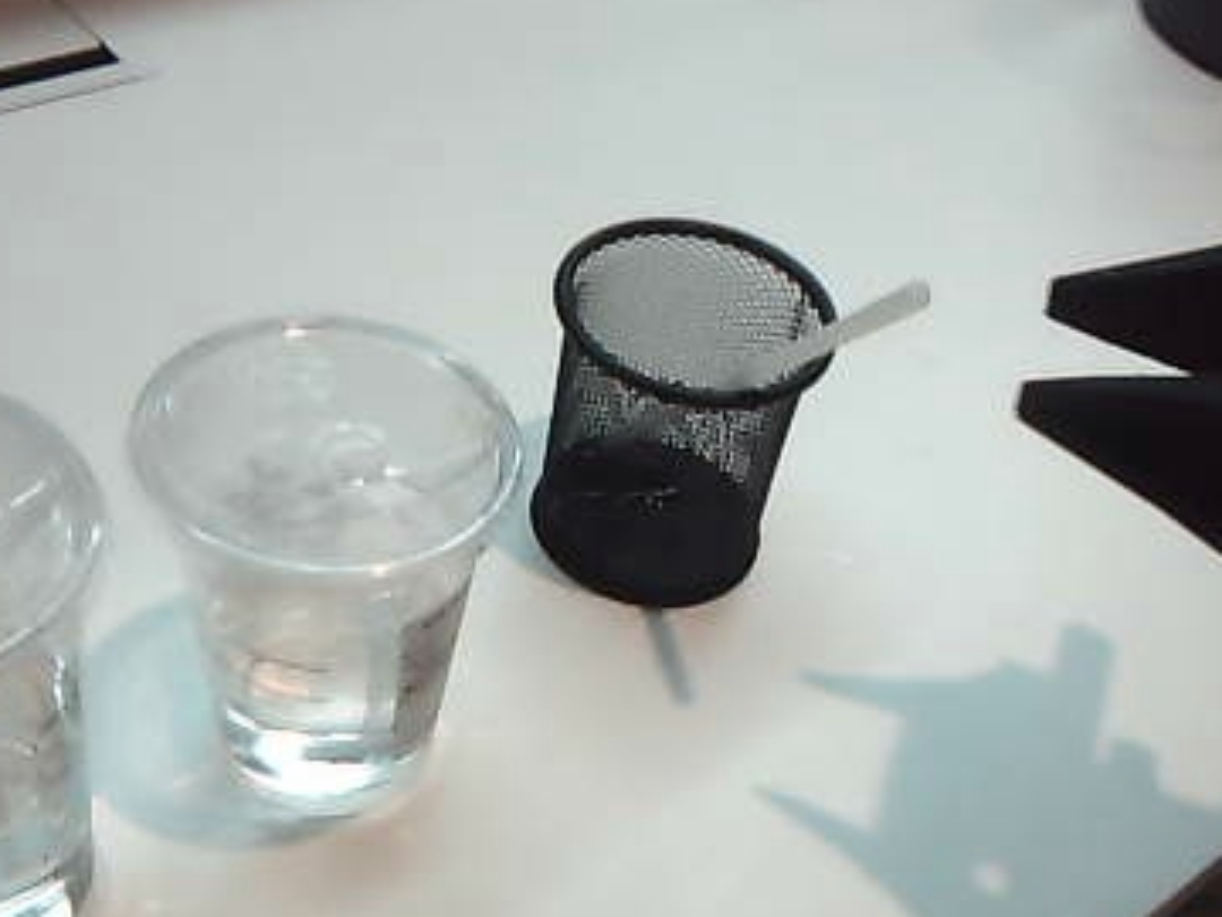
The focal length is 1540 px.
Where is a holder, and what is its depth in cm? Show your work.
Pixel: (663, 433)
Edge pixels: (588, 588), (730, 227)
Span in the image = √((730 − 588)² + (588 − 227)²) = 388 px
Physical span ≈ 12.8 cm
Depth = focal length × physical span / span in the image = 1540 × 12.8 / 388 = 50.8 cm
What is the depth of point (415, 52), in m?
0.735
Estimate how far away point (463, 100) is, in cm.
71.6
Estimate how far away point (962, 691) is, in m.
0.532
